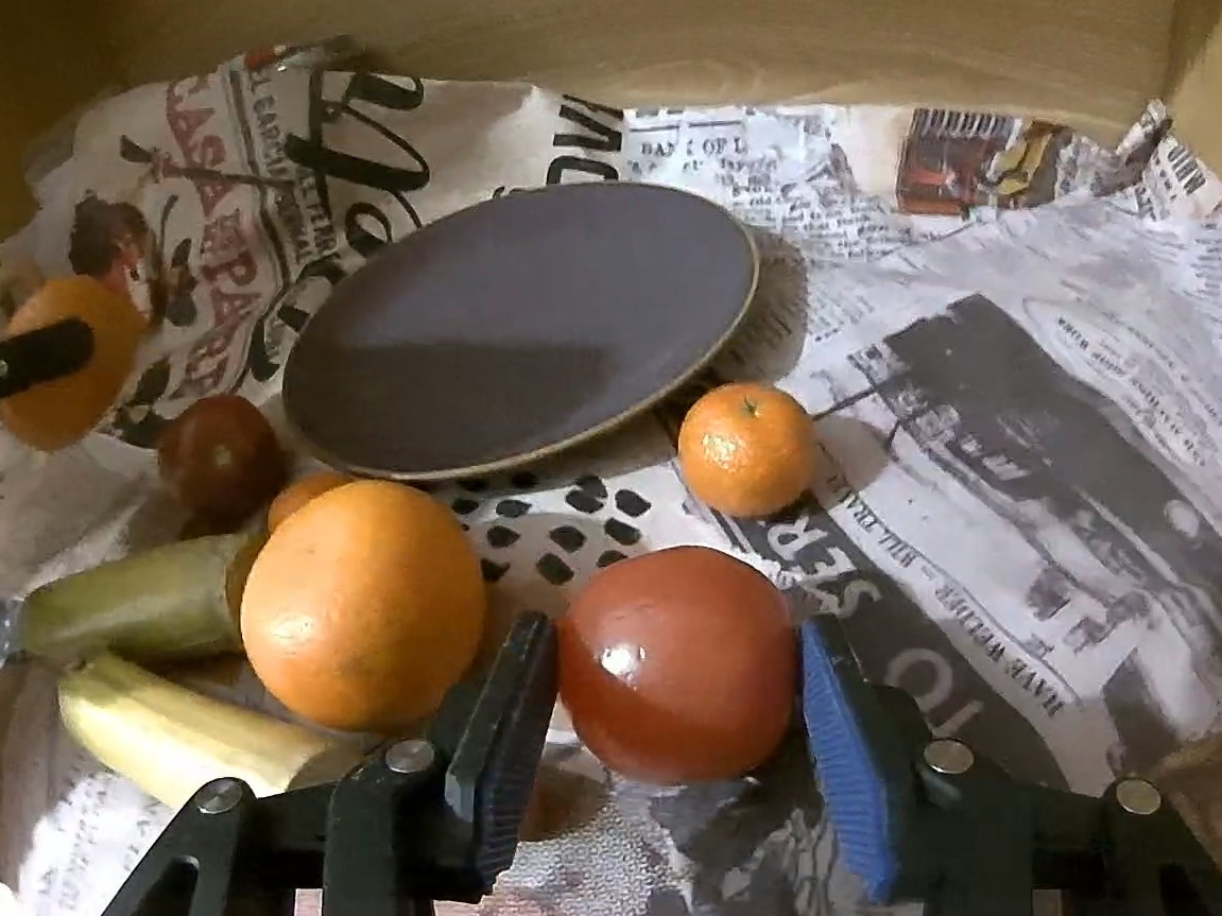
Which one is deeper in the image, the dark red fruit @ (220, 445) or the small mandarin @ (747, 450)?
Comparing how far the small mandarin @ (747, 450) and the dark red fruit @ (220, 445) are from the camera, the farther is the dark red fruit.
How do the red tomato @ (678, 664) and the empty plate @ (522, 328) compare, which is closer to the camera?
Comparing how far the red tomato @ (678, 664) and the empty plate @ (522, 328) are from the camera, the nearer is the red tomato.
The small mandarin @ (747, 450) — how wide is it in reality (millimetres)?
The estimated width of the small mandarin @ (747, 450) is 37 millimetres.
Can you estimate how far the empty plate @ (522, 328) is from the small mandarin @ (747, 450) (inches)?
The Euclidean distance from the small mandarin @ (747, 450) to the empty plate @ (522, 328) measures 5.1 inches.
